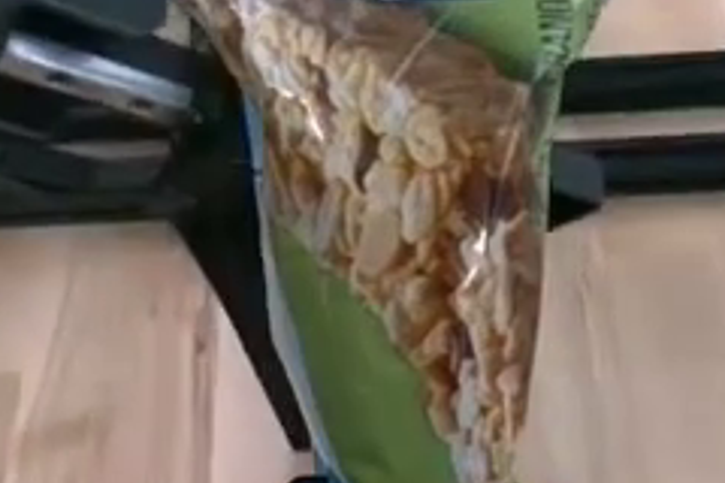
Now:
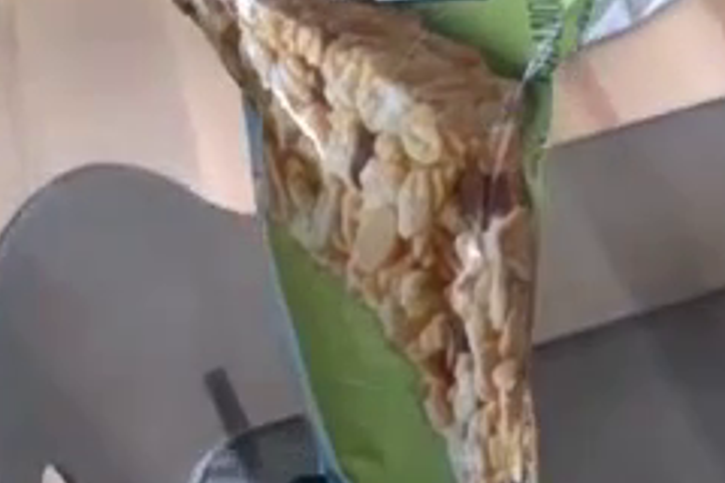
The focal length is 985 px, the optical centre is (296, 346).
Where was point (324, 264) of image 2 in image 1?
moved
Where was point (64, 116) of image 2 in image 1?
[657, 379]
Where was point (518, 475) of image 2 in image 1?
on the gripper
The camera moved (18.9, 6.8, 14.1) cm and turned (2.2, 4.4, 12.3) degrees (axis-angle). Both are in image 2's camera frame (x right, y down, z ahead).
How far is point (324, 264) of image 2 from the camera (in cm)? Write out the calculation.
Match in image 1: it moved, so can't triangulate
Depth ≈ 8.2 cm
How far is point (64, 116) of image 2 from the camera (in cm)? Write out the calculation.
Match in image 1: (657, 379)
Lens distortion: small
With the camera's turn undone = (657, 379) rotated by (-2.2, -4.4, -12.3) degrees = (577, 347)
Parallax in x = 577 - 64 = 513 px
Pixels from centre = 577 - 296 = 281 px
Depth = (focal length · move right - pixels from centre · move ahead) / parallax = (985 · 18.9 - 281 · 14.1) / 513 = (18616.5 - 3962.1) / 513 = 14654.4 / 513 = 28.6 cm
